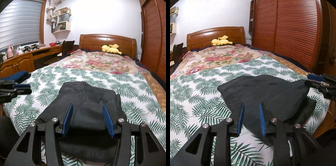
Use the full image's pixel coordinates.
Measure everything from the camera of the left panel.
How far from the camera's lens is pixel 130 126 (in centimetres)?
6.0

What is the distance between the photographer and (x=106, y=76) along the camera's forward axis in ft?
2.127

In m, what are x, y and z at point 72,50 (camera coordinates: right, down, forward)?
(-0.261, -0.782, 1.746)

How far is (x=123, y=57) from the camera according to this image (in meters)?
1.426

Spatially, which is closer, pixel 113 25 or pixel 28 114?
pixel 28 114

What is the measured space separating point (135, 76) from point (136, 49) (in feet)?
4.863

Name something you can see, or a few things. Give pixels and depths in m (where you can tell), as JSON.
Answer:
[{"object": "wooden headboard", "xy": [107, 41], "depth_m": 1.652}, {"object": "black garment", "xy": [87, 102]}]

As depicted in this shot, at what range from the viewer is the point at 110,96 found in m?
0.326

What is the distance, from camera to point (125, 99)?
0.373m

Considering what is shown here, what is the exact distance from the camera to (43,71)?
799mm

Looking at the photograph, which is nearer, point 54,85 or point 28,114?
point 28,114

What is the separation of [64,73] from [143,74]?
744 millimetres

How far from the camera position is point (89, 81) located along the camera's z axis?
577mm

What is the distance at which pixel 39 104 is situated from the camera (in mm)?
339

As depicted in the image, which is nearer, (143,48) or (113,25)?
(143,48)

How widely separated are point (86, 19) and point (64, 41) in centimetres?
110.1

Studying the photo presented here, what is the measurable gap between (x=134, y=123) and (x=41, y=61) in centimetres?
183.2

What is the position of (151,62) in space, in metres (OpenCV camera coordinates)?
(1.050, -0.330, 0.835)
